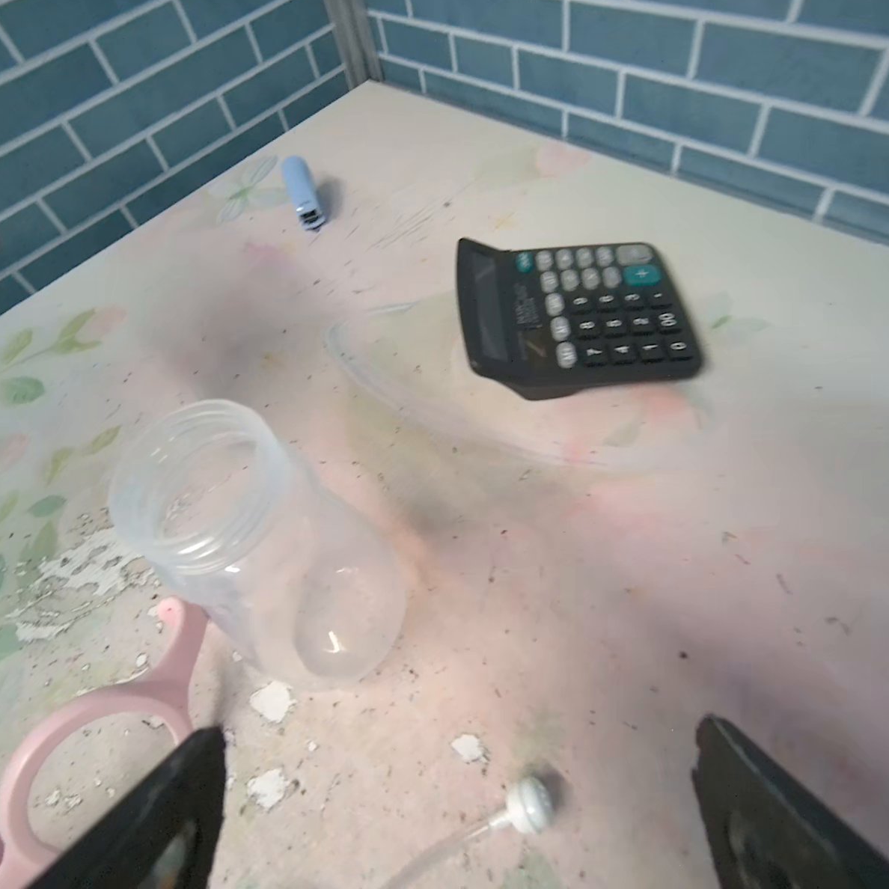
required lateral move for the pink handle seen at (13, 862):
left
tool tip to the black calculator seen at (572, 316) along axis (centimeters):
26.7
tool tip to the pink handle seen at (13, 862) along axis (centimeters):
4.6
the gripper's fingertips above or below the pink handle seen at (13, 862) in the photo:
above
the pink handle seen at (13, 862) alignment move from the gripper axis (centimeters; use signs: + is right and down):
-17.1, 13.2
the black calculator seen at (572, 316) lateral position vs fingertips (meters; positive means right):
0.078
